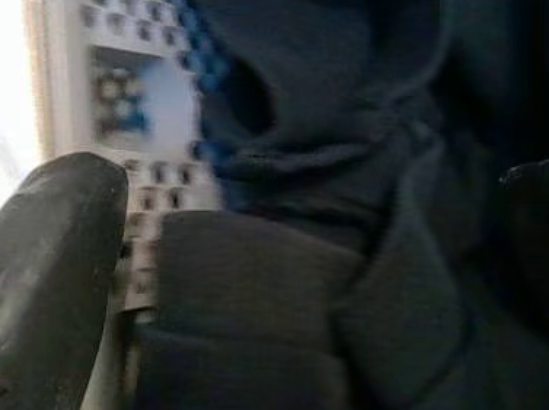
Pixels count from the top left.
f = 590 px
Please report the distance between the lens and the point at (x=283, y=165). Roughly 10.8 centimeters.
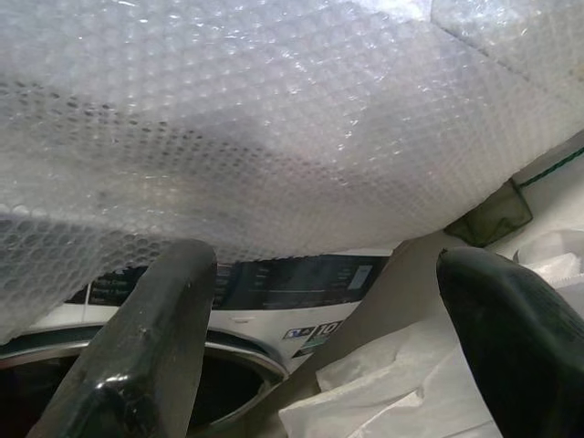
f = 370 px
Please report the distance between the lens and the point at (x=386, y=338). Roughly 52.4 centimeters.
